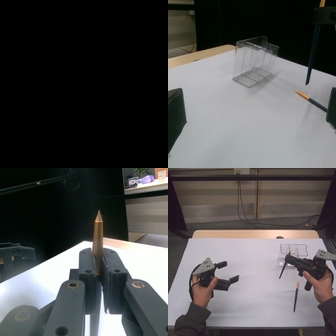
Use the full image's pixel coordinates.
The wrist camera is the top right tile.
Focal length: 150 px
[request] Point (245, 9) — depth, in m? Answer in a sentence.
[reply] Point (245, 9) appears at a camera distance of 1.150 meters.
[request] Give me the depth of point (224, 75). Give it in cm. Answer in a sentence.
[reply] The distance between the lens and point (224, 75) is 41.2 centimeters.
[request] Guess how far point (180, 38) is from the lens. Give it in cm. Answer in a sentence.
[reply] The camera sees point (180, 38) at a depth of 161.1 centimeters.
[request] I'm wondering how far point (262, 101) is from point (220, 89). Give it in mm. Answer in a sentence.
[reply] The direct distance between point (220, 89) and point (262, 101) works out to 102 millimeters.
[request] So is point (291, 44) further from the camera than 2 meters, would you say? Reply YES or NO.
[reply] NO.
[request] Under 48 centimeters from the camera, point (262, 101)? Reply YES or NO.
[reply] YES.
